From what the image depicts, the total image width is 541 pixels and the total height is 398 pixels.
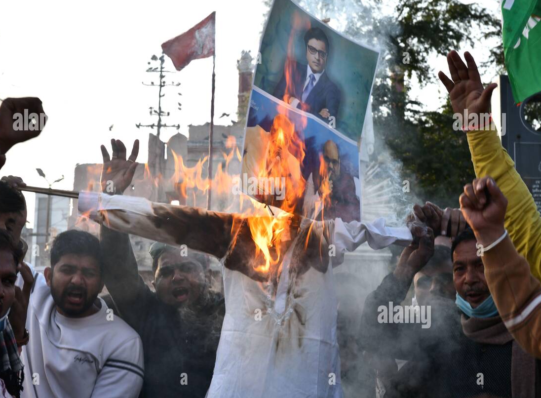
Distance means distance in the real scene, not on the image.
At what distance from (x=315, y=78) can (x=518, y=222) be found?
1.56m

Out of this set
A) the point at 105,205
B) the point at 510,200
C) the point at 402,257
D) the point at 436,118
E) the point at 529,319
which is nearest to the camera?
the point at 529,319

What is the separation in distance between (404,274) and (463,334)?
46 cm

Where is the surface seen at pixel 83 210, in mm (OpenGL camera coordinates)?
(-930, -55, -3170)

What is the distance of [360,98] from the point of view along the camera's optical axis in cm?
377

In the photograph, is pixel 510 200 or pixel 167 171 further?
pixel 167 171

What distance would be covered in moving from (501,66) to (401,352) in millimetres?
8260

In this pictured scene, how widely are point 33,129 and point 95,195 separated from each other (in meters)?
1.36

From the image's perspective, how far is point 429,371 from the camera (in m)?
3.65

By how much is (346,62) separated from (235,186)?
1158mm

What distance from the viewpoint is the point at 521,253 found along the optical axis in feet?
7.98

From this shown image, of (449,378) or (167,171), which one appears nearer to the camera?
(449,378)

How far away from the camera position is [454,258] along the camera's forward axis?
3.59m

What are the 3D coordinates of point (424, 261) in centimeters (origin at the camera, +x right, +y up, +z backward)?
(90, -37, -374)

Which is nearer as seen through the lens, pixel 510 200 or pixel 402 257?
pixel 510 200

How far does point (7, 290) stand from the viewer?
2787 mm

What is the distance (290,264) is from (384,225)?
0.69 m

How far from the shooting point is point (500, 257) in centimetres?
181

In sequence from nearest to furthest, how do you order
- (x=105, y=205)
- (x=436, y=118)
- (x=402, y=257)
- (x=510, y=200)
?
1. (x=510, y=200)
2. (x=105, y=205)
3. (x=402, y=257)
4. (x=436, y=118)

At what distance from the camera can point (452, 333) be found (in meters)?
3.72

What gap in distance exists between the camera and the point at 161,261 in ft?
12.7

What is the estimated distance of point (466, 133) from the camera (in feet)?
8.78

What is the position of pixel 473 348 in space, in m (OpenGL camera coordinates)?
(1.11, -0.82, -3.50)
